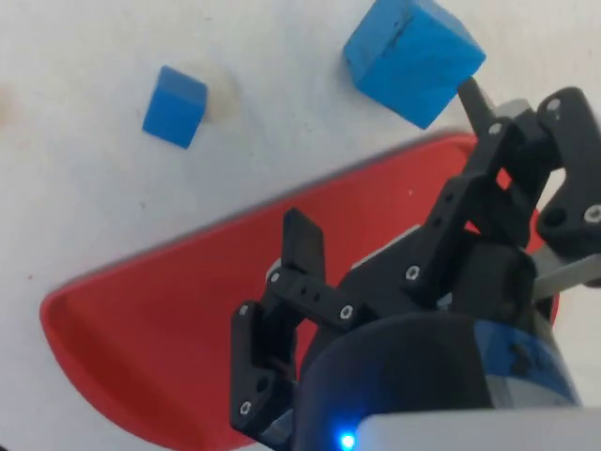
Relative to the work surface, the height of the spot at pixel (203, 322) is 0.0 cm.
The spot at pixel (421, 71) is 5.0 cm above the work surface.
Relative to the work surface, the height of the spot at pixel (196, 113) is 2.7 cm.
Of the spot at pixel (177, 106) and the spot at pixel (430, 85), the spot at pixel (177, 106) is lower.
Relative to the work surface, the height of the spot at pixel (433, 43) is 5.0 cm.
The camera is 31.7 cm above the work surface.
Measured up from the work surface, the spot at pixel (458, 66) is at 4.9 cm.
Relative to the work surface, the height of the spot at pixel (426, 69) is 5.0 cm.
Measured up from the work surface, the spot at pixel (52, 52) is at 0.0 cm.
